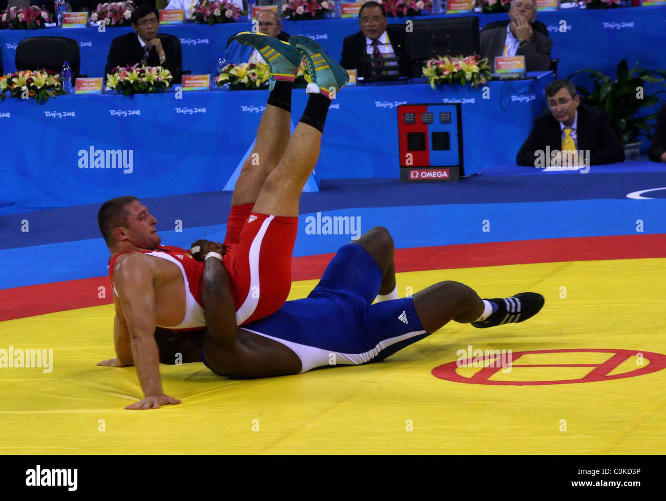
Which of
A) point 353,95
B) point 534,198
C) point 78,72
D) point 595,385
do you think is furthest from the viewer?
point 78,72

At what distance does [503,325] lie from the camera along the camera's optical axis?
4188 mm

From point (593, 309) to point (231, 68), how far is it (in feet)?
17.8

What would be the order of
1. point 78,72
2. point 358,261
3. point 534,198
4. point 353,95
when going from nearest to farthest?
point 358,261, point 534,198, point 353,95, point 78,72

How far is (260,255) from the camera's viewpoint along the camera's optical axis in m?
3.49

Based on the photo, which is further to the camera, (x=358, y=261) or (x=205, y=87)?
(x=205, y=87)

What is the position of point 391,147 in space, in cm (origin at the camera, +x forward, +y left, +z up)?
(870, -53, 93)

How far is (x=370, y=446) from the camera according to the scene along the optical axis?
2.61 m

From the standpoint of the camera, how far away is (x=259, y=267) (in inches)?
137

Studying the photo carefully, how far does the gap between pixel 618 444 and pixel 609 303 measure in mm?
1974

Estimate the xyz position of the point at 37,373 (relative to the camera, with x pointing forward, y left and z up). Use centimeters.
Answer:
(375, 114, -48)

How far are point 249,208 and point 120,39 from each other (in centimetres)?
669

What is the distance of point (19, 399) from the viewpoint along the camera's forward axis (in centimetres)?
338

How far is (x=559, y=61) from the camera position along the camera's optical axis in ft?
31.0

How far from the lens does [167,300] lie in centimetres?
336

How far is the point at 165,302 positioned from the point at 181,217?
4.41 metres

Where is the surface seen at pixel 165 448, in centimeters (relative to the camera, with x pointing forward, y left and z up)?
(266, 46, -54)

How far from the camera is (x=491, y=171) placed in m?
8.50

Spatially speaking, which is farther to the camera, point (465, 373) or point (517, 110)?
point (517, 110)

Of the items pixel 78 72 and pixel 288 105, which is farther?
pixel 78 72

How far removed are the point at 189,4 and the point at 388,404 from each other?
883cm

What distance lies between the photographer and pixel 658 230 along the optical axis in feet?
20.2

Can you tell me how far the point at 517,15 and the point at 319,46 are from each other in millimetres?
5539
